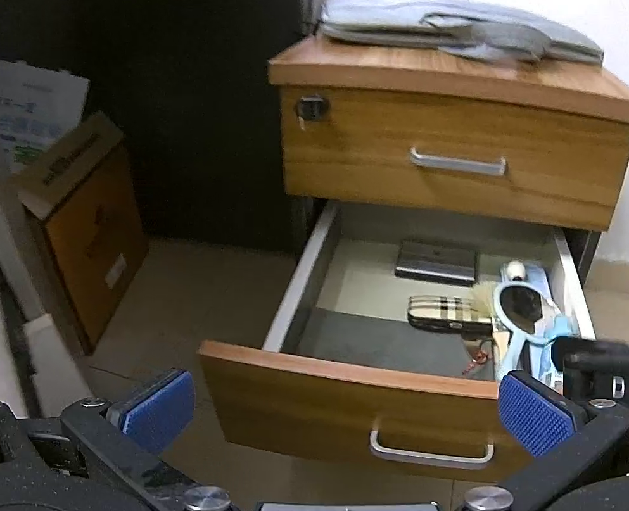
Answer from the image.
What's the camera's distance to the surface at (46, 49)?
It's roughly 35.6 inches from the lens.

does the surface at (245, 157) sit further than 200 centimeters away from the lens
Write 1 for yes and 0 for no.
0

